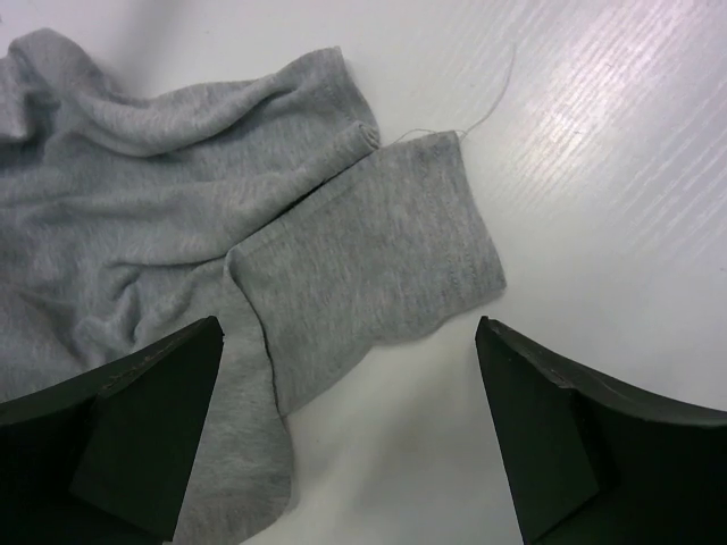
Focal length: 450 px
Only counting the approach direction, the gray garment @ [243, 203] is forward of the fingertip plane by 6.8 cm.
To grasp the gray garment, the jaws have to slide left.
